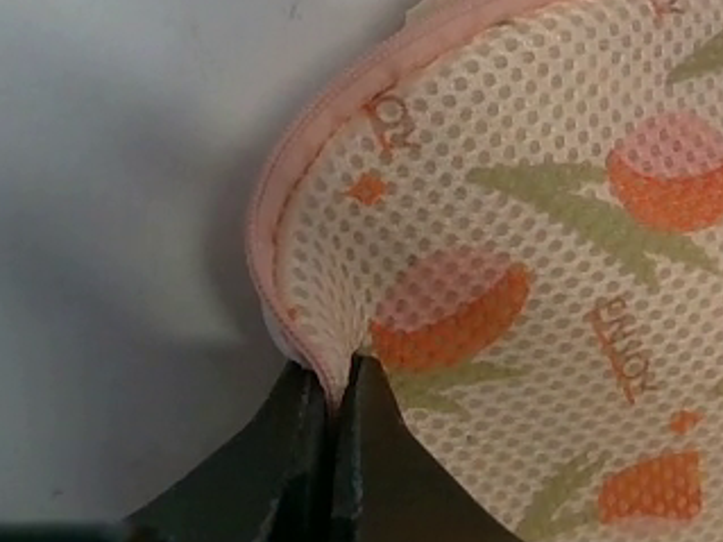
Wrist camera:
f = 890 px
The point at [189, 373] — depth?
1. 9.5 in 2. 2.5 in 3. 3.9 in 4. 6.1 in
4
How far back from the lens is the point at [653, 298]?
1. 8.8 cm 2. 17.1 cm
2
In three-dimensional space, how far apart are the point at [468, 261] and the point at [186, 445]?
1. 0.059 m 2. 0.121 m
1
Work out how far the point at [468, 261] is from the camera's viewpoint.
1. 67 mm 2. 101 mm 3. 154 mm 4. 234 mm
3
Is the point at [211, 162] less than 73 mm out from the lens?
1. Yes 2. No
2
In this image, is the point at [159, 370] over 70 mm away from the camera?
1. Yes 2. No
1
